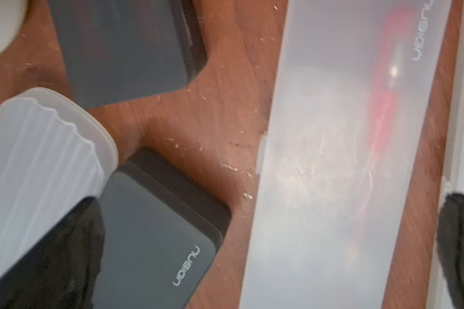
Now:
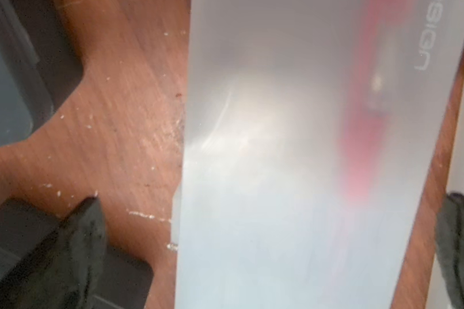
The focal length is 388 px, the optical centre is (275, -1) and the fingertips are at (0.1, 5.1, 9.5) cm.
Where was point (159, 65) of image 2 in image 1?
[254, 60]
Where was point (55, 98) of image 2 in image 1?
[195, 70]
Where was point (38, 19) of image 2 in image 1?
[192, 22]
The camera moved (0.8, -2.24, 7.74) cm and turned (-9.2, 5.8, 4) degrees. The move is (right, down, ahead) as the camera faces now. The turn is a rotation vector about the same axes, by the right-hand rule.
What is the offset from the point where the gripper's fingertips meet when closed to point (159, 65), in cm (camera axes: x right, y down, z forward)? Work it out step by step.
In image 1: (254, 60)
Lens distortion: small
Without the rotation = (254, 60) rotated by (9.2, -5.8, -4) degrees = (217, 0)
Disparity in y = 0 - 65 = -65 px
Pixels from centre = 0 - (-1) = 1 px
Depth = (focal length · move down - pixels from centre · move ahead) / disparity = (388 · (-2.24) - 1 · 7.74) / (-65) = (-869.12 - 7.74) / (-65) = -876.86 / (-65) = 13.5 cm
Right of the camera = (x - centre x) · depth / focal length = (159 - 275) · 13.5 / 388 = -4.0 cm
Down from the camera = (y - centre y) · depth / focal length = (65 - (-1)) · 13.5 / 388 = 2.3 cm
From the fingertips = (right, down, depth) - fingertips = (-4.0, 2.3, 13.5) - (0.1, 5.1, 9.5) = (-4.1, -2.8, 4.0) cm
Would the fingertips close on that exact spot? no
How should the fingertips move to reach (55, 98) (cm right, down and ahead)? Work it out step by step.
In image 1: (195, 70)
Lens distortion: small
Without the rotation = (195, 70) rotated by (9.2, -5.8, -4) degrees = (158, 15)
Disparity in x = 158 - 55 = 103 px
Pixels from centre = 158 - 275 = -117 px
Depth = (focal length · move right - pixels from centre · move ahead) / disparity = (388 · 0.8 - (-117) · 7.74) / 103 = (310.4 - (-905.58)) / 103 = 1215.98 / 103 = 11.8 cm
Right of the camera ≈ -6.7 cm
Down from the camera ≈ 2.8 cm
From the fingertips = (right, down, depth) - fingertips = (-6.7, 2.8, 11.8) - (0.1, 5.1, 9.5) = (-6.8, -2.3, 2.3) cm
Would the fingertips close on that exact spot? no
